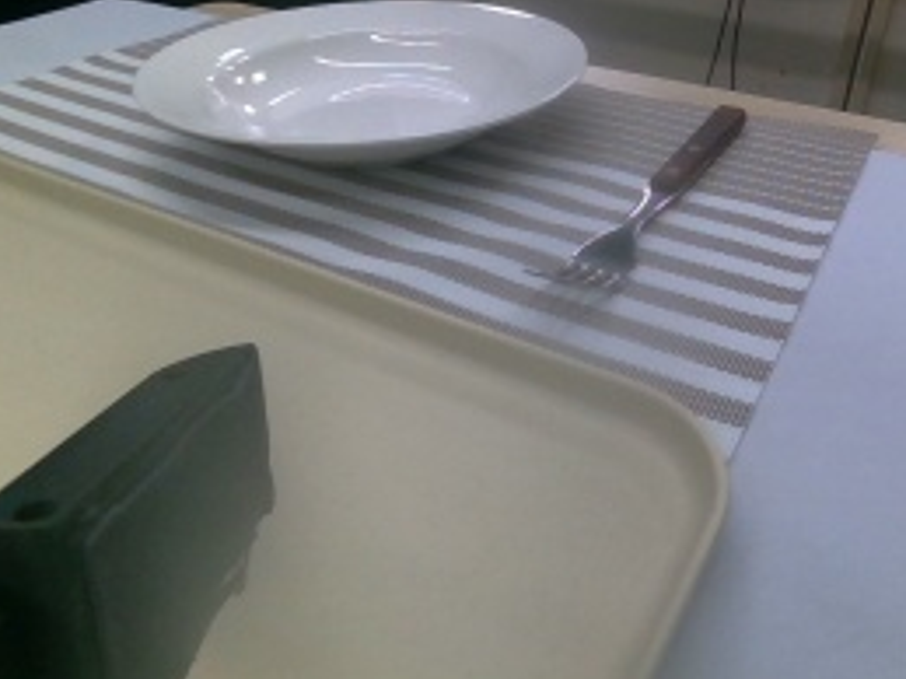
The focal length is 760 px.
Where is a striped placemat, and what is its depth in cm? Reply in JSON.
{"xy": [432, 229], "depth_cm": 30.0}
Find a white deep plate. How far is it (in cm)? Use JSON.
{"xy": [365, 82], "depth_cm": 42.1}
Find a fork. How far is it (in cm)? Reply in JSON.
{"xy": [599, 264], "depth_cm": 28.1}
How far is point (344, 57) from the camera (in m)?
0.43
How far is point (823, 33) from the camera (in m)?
1.38
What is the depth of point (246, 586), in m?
0.17
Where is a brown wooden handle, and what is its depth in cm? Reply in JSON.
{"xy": [694, 159], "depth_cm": 33.9}
